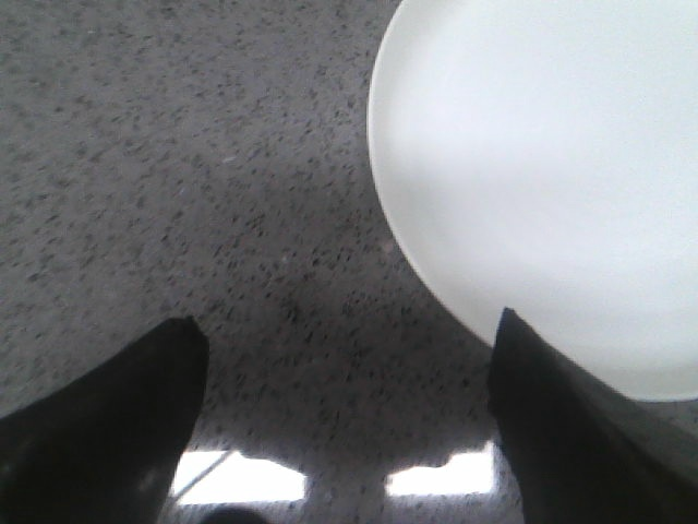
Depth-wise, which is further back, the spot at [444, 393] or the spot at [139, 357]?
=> spot at [444, 393]
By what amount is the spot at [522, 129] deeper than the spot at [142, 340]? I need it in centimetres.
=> 10.6
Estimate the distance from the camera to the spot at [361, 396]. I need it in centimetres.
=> 18.8
